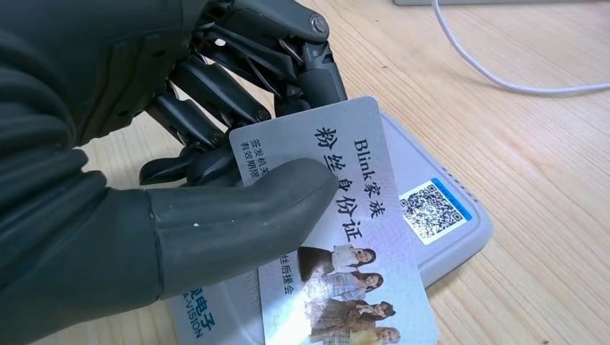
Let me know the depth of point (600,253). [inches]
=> 6.1in
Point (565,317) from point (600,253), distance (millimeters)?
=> 47mm
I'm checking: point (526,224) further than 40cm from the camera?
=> no
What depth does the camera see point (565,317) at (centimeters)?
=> 13.5cm
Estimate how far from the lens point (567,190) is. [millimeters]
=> 180mm
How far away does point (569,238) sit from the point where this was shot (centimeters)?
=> 16.0cm
